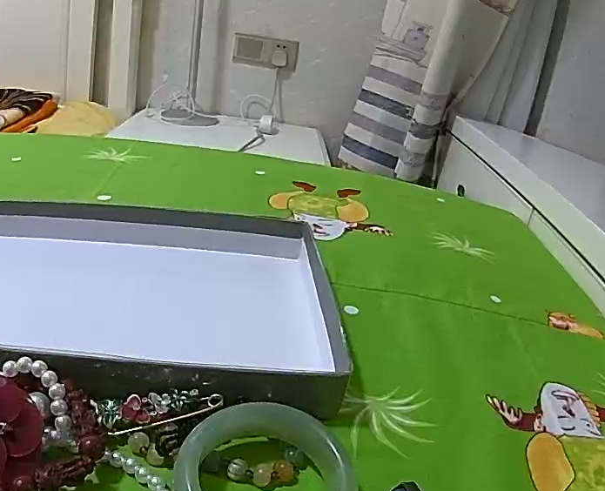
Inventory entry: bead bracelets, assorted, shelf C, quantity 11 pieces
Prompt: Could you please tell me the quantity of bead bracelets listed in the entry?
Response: 11 pieces

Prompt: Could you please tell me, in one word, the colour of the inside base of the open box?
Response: White

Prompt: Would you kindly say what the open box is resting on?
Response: The open box is resting on a cloth with cartoon figures printed on it.

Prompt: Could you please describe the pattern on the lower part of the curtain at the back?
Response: The lower part of the curtain has horizontal stripes in pale and grey-blue tones.

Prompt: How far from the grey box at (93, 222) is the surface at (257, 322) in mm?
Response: 150

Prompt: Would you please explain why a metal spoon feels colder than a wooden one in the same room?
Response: Metal conducts heat away from your hand faster than wood does, so it feels colder.

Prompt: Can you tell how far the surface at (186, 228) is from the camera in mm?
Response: 390

